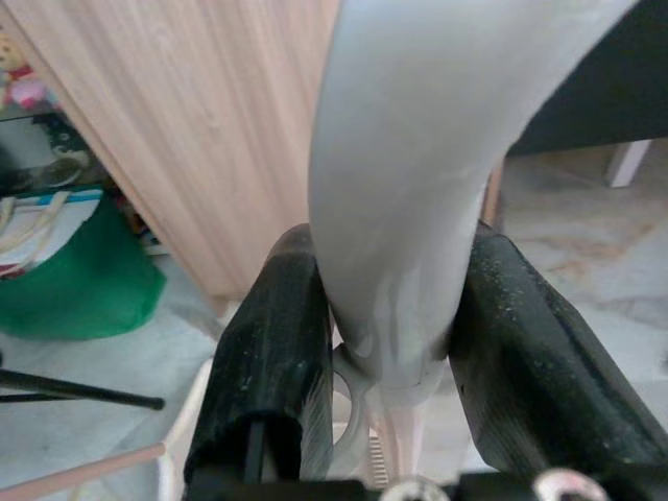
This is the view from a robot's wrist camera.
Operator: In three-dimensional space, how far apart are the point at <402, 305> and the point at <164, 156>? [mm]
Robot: 634 mm.
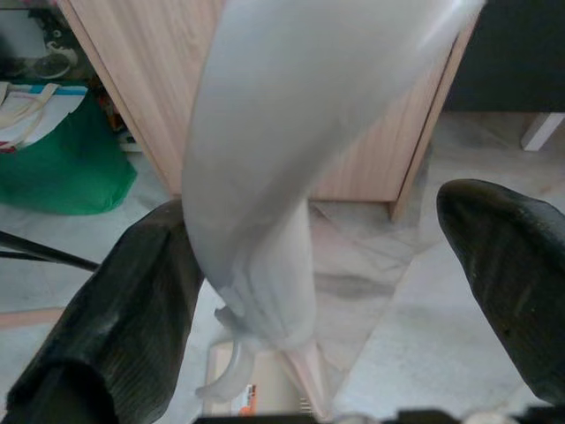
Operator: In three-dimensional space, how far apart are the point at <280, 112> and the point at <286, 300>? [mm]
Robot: 52 mm.
